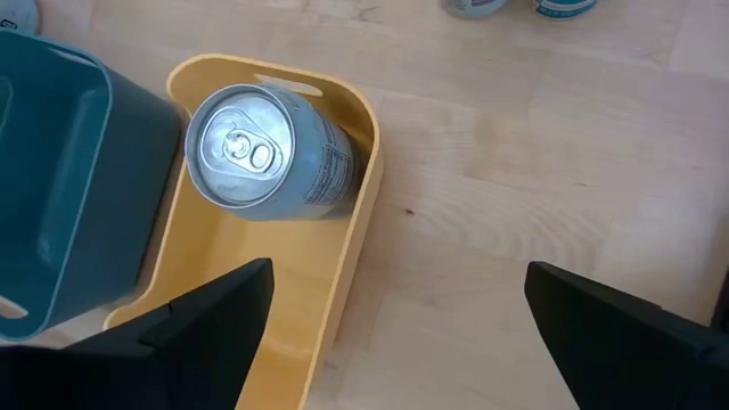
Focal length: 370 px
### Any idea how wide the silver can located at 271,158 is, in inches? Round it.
2

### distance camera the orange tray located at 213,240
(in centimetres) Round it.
29

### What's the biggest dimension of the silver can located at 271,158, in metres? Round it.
0.08

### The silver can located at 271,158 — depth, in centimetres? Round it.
16

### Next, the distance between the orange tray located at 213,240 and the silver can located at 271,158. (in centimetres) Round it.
17

